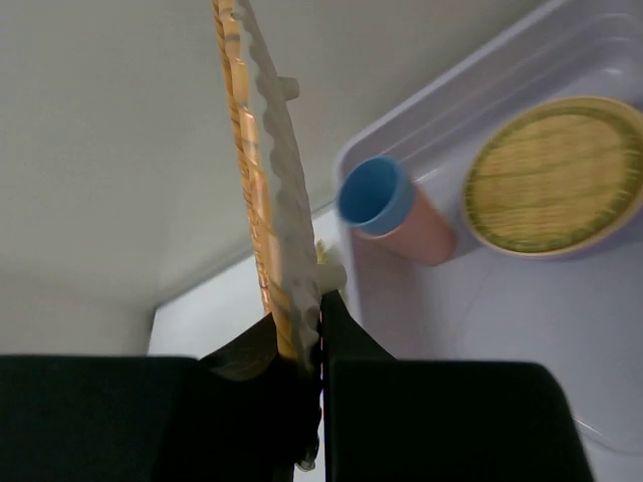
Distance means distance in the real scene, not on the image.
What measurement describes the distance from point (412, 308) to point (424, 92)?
27.4 cm

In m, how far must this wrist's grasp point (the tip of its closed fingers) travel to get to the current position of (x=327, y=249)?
0.518

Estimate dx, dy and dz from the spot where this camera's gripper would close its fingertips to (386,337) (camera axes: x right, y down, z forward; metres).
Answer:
(0.068, 0.092, 0.290)

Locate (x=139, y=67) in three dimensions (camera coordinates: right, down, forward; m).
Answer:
(-0.236, -0.210, 0.481)

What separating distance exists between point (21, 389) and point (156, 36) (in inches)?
20.34

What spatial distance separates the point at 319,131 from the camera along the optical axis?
595mm

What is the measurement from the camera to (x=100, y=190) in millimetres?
660

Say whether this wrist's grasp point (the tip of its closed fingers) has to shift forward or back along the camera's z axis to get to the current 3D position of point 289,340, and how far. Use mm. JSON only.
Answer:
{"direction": "back", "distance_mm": 61}

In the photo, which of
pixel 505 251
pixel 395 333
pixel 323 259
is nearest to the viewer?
pixel 505 251

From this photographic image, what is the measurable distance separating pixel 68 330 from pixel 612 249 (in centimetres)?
102.9

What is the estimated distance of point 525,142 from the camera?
469 millimetres

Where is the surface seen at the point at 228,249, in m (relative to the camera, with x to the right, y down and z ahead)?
(-0.218, 0.025, 0.845)

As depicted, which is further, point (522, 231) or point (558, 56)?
point (558, 56)

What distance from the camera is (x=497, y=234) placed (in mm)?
444

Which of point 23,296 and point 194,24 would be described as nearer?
point 194,24

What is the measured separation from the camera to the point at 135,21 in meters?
0.435

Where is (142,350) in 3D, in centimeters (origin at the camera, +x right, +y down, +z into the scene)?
(-48.1, 28.9, 100.1)

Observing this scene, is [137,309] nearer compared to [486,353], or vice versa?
[486,353]

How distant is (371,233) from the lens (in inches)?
16.89

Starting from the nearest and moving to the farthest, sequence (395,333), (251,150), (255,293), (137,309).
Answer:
(251,150)
(395,333)
(255,293)
(137,309)

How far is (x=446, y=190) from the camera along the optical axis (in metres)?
0.553

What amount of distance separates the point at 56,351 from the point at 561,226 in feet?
3.228

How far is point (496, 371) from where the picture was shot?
0.110 feet

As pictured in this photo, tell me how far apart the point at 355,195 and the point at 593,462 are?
0.337m

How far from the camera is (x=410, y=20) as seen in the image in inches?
18.29

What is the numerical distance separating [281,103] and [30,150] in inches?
25.48

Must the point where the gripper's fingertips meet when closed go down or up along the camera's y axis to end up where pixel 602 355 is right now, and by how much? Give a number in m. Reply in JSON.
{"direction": "down", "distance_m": 0.090}
